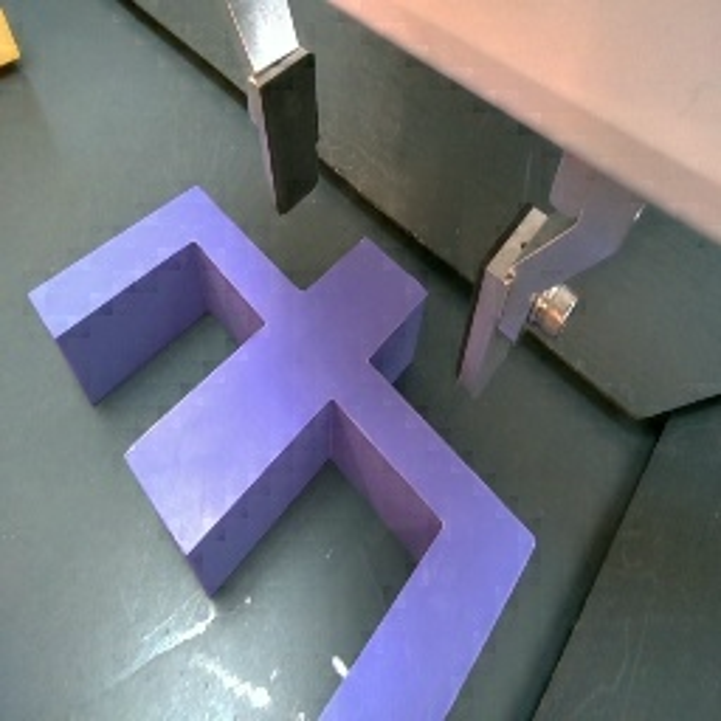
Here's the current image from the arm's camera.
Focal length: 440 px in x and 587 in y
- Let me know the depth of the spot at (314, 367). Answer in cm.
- approximately 13.9 centimeters
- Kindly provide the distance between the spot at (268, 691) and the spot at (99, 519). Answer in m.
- approximately 0.069 meters
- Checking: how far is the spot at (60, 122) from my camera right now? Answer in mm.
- approximately 241 millimeters
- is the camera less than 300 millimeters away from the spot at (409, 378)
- yes
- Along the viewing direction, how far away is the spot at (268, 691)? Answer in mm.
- approximately 123 millimeters
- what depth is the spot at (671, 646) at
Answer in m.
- approximately 0.112 meters
